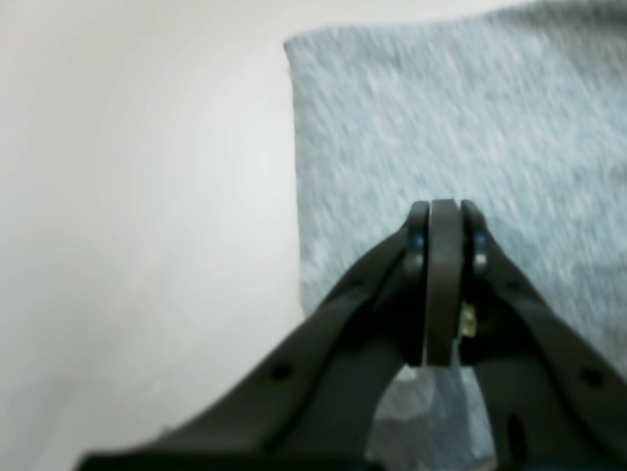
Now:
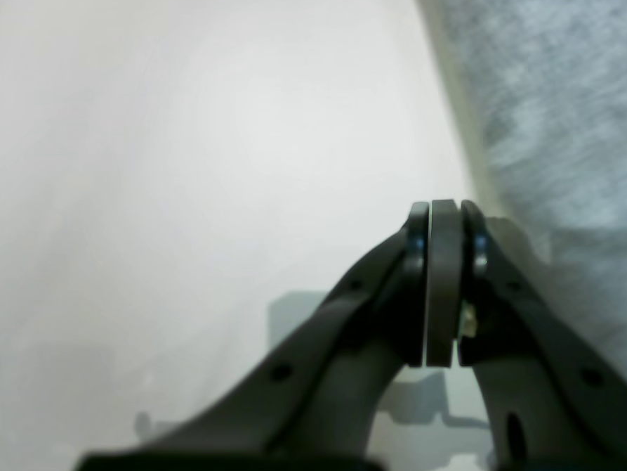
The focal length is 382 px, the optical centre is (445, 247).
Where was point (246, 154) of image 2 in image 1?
[295, 228]
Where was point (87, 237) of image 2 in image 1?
[157, 298]
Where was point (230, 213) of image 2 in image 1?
[280, 278]
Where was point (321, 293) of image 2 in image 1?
hidden
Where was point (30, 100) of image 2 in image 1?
[119, 184]
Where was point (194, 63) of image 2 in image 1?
[255, 154]
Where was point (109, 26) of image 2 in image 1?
[188, 125]
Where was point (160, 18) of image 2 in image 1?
[230, 119]
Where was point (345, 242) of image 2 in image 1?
hidden
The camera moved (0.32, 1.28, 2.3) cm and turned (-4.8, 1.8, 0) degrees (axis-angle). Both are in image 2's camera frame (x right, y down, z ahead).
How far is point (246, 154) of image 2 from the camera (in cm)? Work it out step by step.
Match in image 1: (295, 228)
Lens distortion: small
With the camera's turn undone = (295, 228) rotated by (4.8, -1.8, 0) degrees = (280, 195)
Shift in y = 195 - 154 = 41 px
Pixels from centre = 195 - 247 = -52 px
Depth = (focal length * move down - pixels from centre * move ahead) / shift = (382 * 1.28 - (-52) * 2.3) / 41 = (488.96 - (-119.6)) / 41 = 608.56 / 41 = 14.8 cm
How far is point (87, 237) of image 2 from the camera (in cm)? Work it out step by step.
Match in image 1: (157, 298)
Lens distortion: small
With the camera's turn undone = (157, 298) rotated by (4.8, -1.8, 0) degrees = (140, 267)
Shift in x = 140 - 87 = 53 px
Pixels from centre = 140 - 445 = -305 px
Depth = (focal length * move right - pixels from centre * move ahead) / shift = (382 * 0.32 - (-305) * 2.3) / 53 = (122.24 - (-701.5)) / 53 = 823.74 / 53 = 15.5 cm
